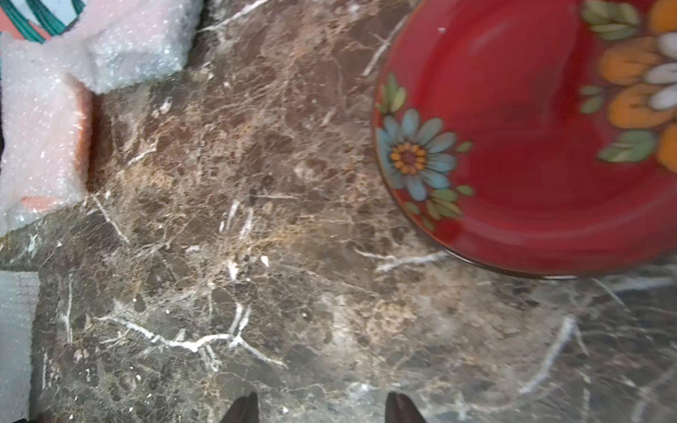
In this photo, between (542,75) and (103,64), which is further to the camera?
(103,64)

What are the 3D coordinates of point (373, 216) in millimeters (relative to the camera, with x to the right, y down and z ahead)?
(21, 4, 196)

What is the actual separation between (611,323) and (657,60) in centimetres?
11.0

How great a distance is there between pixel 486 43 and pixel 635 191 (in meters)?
0.10

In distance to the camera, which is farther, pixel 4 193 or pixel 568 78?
pixel 4 193

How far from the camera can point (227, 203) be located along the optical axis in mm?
242

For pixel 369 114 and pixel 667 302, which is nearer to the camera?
pixel 667 302

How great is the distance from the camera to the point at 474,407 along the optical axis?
160 mm

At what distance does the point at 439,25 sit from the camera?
185 mm

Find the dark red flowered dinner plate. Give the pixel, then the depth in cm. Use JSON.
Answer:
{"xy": [549, 143], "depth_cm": 16.4}

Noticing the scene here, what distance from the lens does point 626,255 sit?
0.14 meters

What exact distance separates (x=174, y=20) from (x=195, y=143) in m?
0.09

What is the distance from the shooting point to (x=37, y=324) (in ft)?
1.09

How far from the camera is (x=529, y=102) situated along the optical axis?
0.17 m

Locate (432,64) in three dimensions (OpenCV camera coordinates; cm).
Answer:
(5.3, -7.7, 18.8)

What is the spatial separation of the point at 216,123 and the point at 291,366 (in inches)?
7.42

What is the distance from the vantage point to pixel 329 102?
0.718 feet

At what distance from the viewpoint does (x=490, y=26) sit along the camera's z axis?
0.594ft
